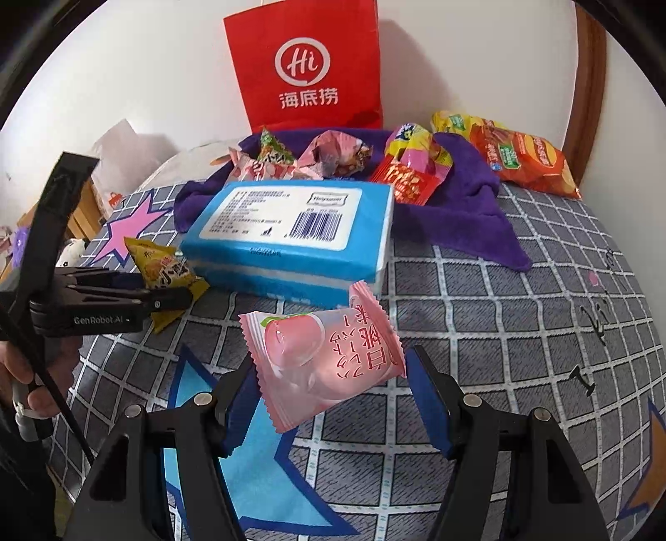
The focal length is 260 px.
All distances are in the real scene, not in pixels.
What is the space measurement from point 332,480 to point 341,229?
5.98 inches

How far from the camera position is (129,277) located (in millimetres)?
179

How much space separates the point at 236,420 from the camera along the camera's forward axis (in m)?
0.069

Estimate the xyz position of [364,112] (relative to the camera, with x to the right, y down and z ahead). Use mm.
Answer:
(41, -266, 334)

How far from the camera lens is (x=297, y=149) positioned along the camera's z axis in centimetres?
36.4

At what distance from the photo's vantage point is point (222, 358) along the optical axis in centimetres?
16.9

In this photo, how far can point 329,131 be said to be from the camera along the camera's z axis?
0.855ft

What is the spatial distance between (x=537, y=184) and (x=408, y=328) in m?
0.319

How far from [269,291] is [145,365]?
130mm

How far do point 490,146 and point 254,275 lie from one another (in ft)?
1.138

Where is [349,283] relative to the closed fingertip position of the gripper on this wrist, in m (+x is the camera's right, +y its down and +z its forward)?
(0.006, -0.036, 0.028)

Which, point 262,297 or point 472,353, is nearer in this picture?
point 472,353

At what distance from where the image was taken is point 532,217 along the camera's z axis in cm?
24.2

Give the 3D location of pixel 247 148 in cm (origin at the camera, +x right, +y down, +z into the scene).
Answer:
(-13.9, -20.7, 33.6)

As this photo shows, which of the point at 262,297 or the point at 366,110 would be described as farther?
the point at 366,110

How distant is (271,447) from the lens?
128 mm

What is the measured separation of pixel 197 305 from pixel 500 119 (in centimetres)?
62.3

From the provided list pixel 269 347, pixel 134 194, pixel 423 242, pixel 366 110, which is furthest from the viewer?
pixel 134 194

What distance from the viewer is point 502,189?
0.278 metres

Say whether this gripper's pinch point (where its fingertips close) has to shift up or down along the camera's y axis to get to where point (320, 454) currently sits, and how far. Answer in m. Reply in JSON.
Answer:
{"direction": "down", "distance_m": 0.062}

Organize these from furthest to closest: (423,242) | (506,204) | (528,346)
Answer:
(506,204) > (423,242) > (528,346)

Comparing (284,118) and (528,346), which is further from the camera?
(284,118)

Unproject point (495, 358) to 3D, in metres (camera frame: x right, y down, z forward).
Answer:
(0.112, 0.053, 0.152)

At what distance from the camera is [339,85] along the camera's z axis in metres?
0.300

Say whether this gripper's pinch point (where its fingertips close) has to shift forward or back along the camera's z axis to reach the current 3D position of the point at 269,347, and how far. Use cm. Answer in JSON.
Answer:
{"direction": "back", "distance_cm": 3.1}

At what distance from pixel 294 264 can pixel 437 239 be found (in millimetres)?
135

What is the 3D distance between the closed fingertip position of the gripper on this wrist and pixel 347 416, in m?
0.045
